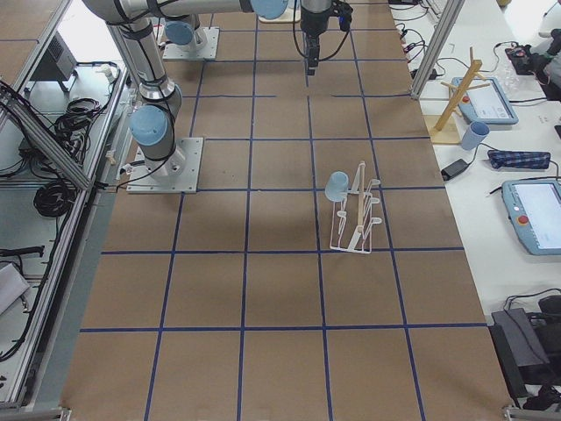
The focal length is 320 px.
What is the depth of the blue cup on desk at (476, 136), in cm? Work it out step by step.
Physical span ≈ 11.9 cm
Edges: (469, 149), (482, 122)
Span in pixels = √((482 − 469)² + (149 − 122)²) = 30 px
Distance from the camera = focal length × physical span / span in pixels = 320 × 11.9 / 30 = 126.9 cm
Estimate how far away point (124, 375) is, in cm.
88.9
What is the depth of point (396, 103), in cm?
139.5
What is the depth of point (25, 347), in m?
1.537
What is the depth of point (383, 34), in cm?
163.6
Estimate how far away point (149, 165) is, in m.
1.170
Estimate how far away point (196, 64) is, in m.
1.522
